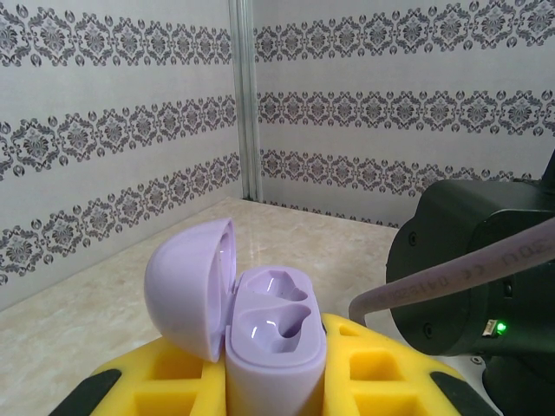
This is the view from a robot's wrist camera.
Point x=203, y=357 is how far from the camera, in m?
Its depth is about 0.065 metres.
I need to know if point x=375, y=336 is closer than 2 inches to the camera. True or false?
False.
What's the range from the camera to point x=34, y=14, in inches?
The depth is 17.0 inches.
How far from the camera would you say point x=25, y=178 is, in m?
I'd estimate 0.453 metres.
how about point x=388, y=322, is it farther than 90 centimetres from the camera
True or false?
False.
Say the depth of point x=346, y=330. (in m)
0.080 metres.
